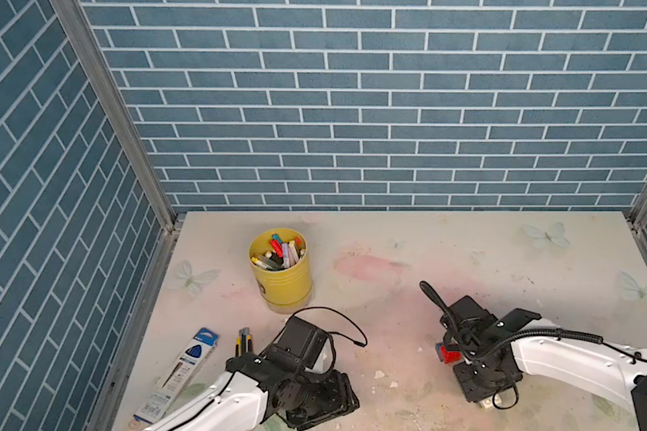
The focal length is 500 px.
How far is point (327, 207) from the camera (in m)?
1.25
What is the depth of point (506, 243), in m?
1.20
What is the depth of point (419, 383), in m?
0.96
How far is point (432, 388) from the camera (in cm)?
94.7
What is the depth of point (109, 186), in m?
1.01
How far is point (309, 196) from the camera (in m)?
1.24
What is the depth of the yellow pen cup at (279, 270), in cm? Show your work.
Edges: (279, 228), (279, 312)
Actual size ≈ 17.2 cm
Size in the image = 312 - 228 = 84 px
Distance = focal length × actual size / size in the image = 500 × 17.2 / 84 = 102.4 cm
